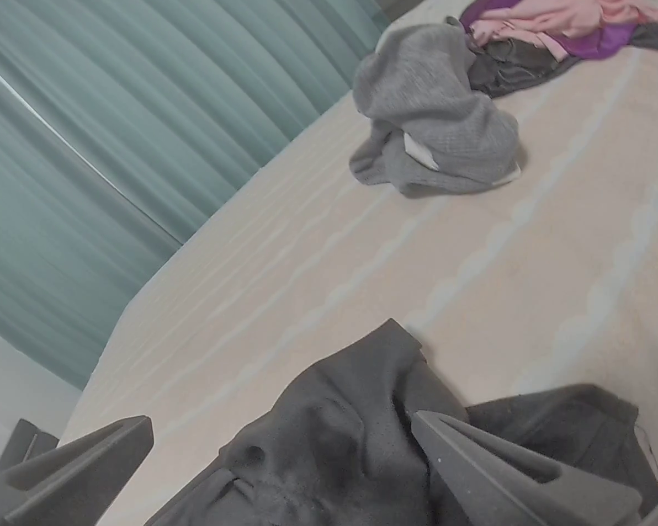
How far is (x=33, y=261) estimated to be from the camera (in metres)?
1.153

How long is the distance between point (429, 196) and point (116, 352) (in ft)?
2.841

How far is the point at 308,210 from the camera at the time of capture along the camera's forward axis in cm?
42.0

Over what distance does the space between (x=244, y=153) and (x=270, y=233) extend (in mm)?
1039

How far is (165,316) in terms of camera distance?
1.757ft

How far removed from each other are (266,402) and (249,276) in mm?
216

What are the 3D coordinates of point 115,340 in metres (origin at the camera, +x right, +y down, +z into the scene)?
(-0.738, 0.270, 0.798)

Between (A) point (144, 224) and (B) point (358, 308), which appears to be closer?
(B) point (358, 308)

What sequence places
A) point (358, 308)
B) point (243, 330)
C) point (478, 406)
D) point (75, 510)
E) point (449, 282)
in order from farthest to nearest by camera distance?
point (243, 330), point (358, 308), point (449, 282), point (478, 406), point (75, 510)

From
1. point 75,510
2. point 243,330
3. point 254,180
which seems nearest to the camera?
point 75,510

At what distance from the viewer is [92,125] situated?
1011mm

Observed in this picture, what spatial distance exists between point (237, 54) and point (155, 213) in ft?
2.903

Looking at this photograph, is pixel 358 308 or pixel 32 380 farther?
pixel 32 380

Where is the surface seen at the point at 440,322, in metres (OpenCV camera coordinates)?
(0.067, 0.035, 0.167)

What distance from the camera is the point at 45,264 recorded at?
1189 millimetres

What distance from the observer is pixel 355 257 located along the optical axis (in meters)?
0.266

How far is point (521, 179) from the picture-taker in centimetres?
20.1

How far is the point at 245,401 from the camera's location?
21.6 cm

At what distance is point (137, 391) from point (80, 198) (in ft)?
4.466

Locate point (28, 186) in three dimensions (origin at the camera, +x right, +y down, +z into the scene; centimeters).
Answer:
(-157.5, -44.9, 98.9)

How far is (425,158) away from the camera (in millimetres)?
239

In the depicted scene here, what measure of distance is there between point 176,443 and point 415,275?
270 mm
